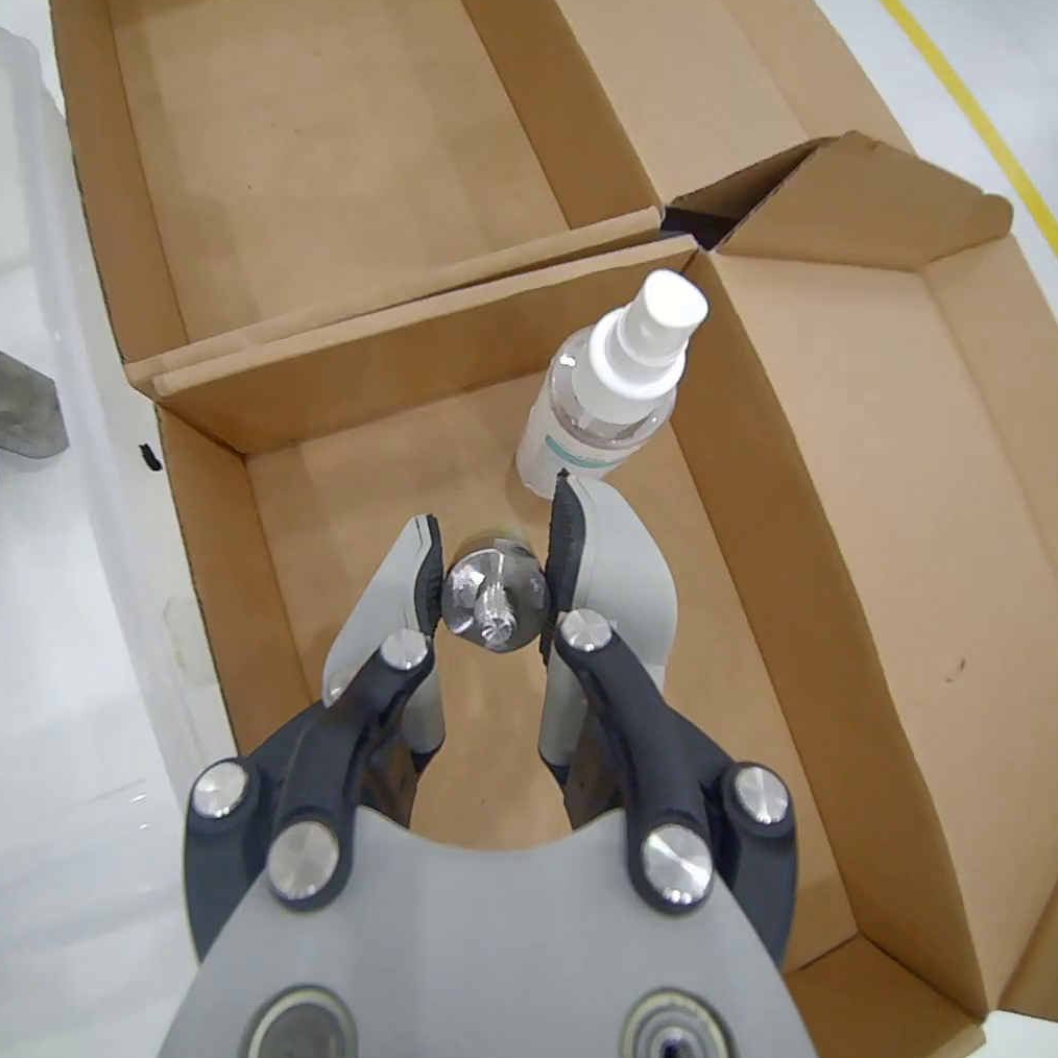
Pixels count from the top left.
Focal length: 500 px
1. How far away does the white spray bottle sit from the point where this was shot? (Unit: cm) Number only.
12.9
